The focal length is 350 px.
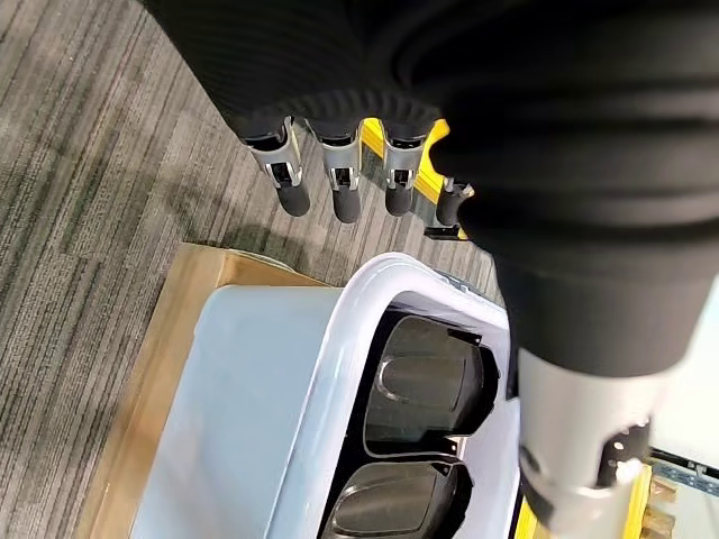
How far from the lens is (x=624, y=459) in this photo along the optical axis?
0.069 meters

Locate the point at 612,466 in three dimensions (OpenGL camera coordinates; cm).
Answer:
(4.9, -3.5, -7.0)

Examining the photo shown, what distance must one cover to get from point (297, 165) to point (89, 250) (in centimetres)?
49.0

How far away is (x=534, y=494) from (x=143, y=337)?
1.950 feet

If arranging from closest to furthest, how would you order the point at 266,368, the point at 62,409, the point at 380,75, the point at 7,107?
the point at 380,75 < the point at 266,368 < the point at 7,107 < the point at 62,409

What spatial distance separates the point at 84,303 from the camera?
1.597 feet

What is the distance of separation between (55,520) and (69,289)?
32.3cm

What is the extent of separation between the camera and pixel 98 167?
48.5cm

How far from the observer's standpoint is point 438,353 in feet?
1.199

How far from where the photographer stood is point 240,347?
13.38 inches

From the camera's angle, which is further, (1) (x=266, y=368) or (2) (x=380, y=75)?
(1) (x=266, y=368)

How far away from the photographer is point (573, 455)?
0.071 m

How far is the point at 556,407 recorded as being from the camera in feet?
0.225

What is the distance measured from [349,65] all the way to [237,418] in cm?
31.1

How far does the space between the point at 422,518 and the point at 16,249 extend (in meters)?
0.581

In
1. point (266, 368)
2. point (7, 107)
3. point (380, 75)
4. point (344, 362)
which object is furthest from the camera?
point (7, 107)

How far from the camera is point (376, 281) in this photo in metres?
0.209

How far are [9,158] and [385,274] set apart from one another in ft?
1.688

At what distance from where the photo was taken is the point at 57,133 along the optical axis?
1.483 feet

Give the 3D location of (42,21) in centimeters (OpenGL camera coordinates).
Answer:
(-40.5, 33.4, -42.7)

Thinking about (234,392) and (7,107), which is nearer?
(234,392)

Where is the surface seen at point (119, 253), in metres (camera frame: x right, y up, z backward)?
(-0.358, 0.053, -0.509)

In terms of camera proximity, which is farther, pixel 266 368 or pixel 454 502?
pixel 454 502
